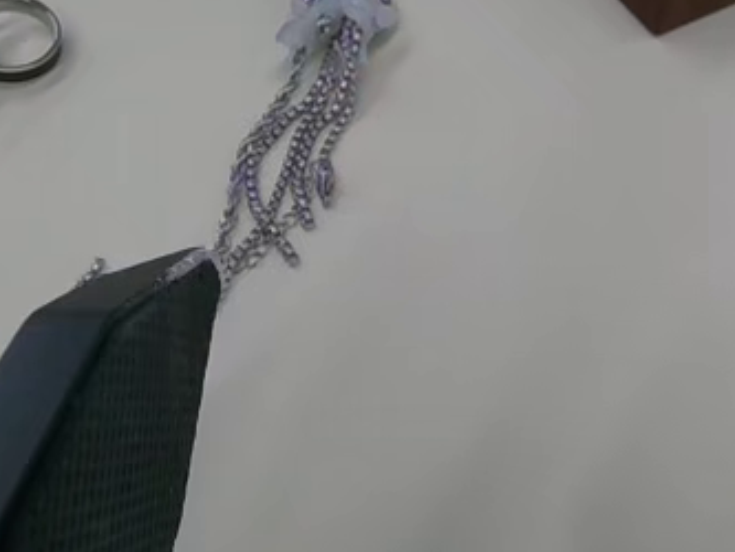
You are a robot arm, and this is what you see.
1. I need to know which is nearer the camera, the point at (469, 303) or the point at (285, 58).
point at (469, 303)
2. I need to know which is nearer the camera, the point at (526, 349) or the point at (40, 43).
point at (526, 349)
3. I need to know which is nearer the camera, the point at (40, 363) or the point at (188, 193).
point at (40, 363)
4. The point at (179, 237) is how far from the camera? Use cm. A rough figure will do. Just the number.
17
